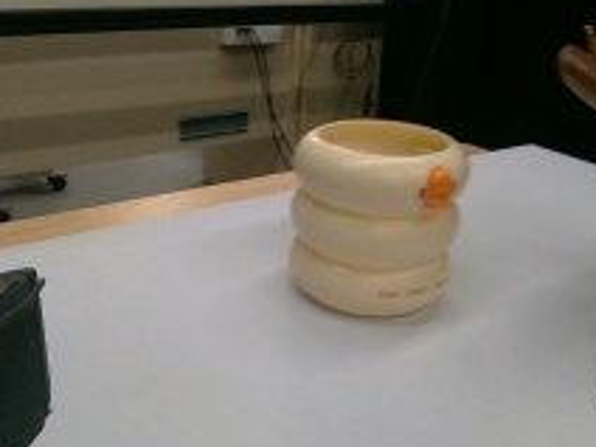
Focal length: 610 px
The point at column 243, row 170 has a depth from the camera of 2.0 m.
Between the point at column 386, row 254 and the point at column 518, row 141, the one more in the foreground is the point at column 386, row 254.
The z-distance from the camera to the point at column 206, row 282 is 0.4 m.
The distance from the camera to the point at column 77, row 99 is 1.4 m.
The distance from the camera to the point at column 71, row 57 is 1.4 m.
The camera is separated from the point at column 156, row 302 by 0.4 m.
